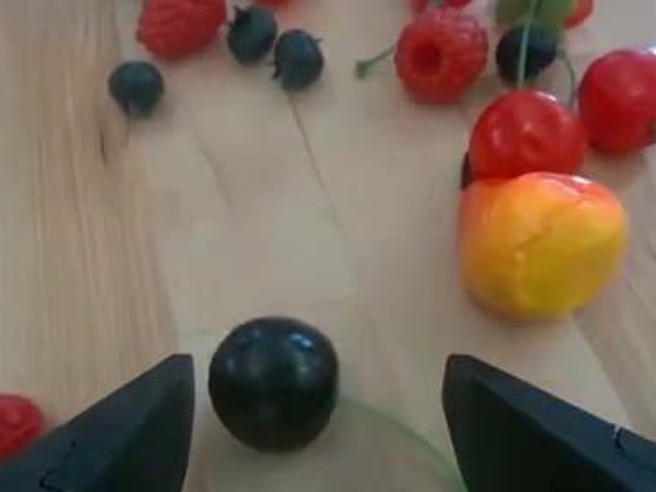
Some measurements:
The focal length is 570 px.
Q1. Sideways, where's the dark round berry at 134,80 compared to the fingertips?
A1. left: 0.049 m

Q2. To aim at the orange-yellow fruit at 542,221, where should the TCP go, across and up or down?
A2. right: 0.040 m, up: 0.029 m

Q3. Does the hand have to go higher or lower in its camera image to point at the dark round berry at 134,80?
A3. up

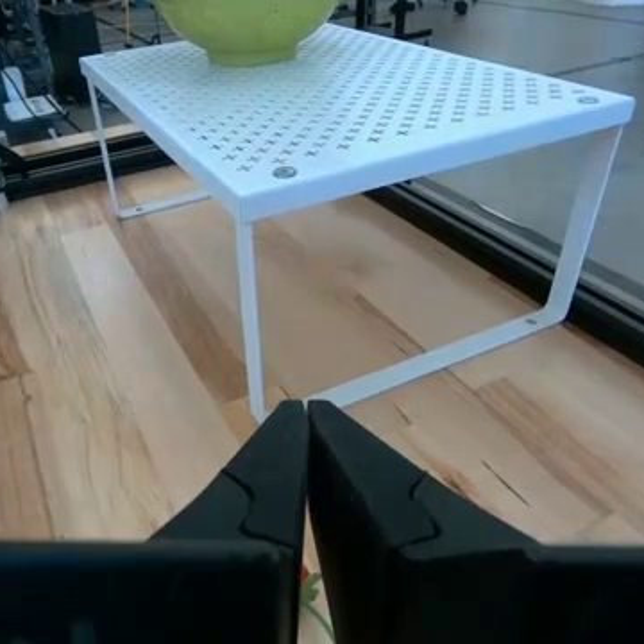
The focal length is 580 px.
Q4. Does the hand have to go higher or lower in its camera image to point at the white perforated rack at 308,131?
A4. up

